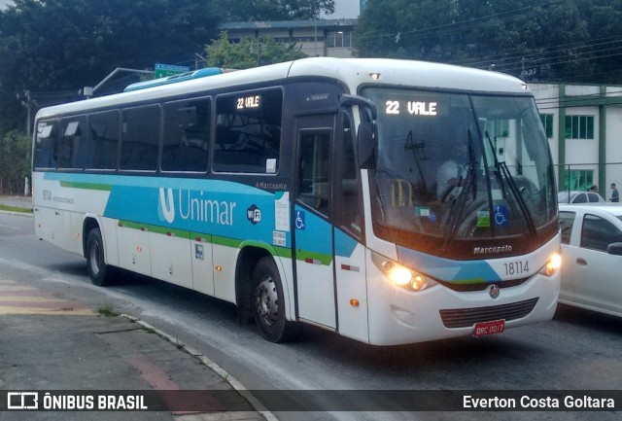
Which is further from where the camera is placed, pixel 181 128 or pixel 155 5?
pixel 155 5

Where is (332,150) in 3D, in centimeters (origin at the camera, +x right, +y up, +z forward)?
(24, 66, 879)

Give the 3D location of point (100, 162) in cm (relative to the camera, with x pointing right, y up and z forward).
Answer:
(-392, 89, 1504)

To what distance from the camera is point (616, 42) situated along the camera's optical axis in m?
54.8

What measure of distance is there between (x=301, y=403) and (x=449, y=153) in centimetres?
300

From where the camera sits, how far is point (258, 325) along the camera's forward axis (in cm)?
1044

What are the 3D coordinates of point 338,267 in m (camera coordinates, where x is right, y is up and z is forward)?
(0.30, -0.61, 8.65)

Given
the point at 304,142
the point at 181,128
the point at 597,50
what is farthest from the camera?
the point at 597,50

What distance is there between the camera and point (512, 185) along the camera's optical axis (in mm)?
8797

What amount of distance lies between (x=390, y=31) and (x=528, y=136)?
48.3 meters

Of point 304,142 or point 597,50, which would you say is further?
point 597,50

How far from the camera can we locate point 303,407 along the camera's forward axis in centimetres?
757

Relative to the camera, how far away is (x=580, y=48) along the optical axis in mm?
54375

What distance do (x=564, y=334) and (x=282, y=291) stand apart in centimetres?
385

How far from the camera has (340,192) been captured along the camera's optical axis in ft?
28.3

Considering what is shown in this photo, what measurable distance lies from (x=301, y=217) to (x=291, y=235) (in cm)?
33

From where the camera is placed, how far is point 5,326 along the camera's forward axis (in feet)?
33.7

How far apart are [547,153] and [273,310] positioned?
3.81m

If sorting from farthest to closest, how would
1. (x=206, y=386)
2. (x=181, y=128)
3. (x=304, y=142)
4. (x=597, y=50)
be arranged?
(x=597, y=50) → (x=181, y=128) → (x=304, y=142) → (x=206, y=386)

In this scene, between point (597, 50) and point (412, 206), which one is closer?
point (412, 206)

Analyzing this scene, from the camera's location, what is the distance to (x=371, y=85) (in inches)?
337

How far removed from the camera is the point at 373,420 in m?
7.20

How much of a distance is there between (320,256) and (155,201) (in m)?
4.71
